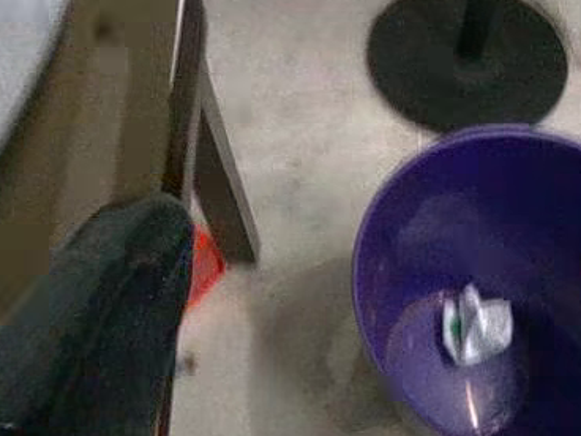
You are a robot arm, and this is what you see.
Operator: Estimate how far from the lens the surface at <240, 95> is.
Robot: The camera is 888 mm from the surface at <240, 95>.
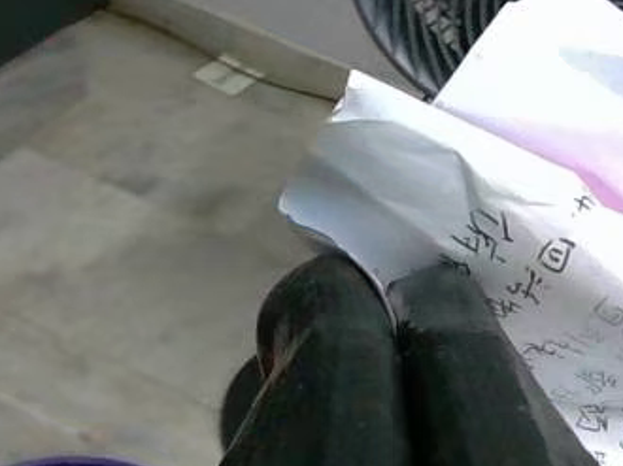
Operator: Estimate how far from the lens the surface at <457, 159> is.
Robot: The camera is 89 mm from the surface at <457, 159>.
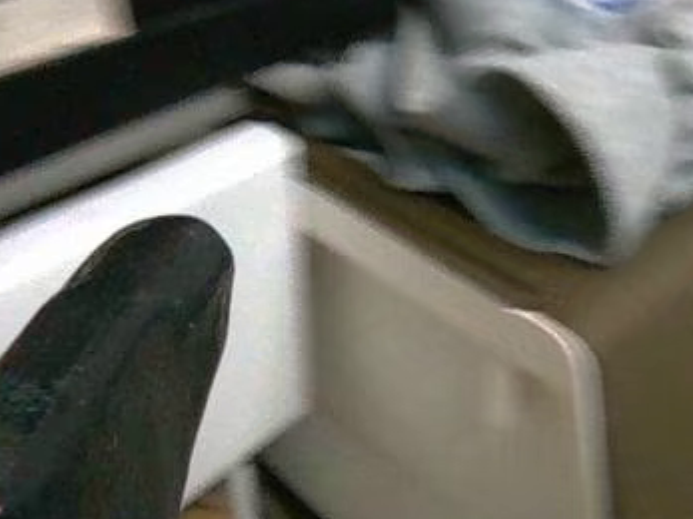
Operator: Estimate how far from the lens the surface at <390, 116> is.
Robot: The camera is 330 mm from the surface at <390, 116>.
